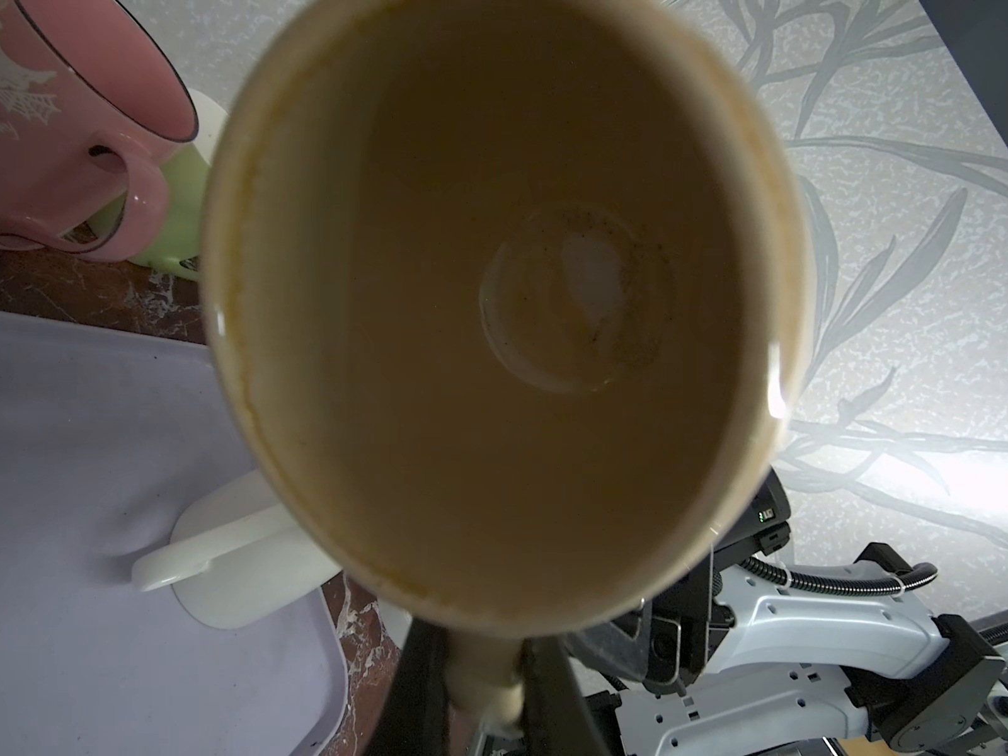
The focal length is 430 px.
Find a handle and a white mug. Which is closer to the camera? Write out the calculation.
Handle: at (483, 681), depth ≈ 6.7 cm
White mug: at (237, 562), depth ≈ 23.2 cm
Depths: 6.7 < 23.2
Answer: handle
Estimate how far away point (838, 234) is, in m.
0.655
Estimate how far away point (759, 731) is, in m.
0.349
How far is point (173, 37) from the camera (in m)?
0.441
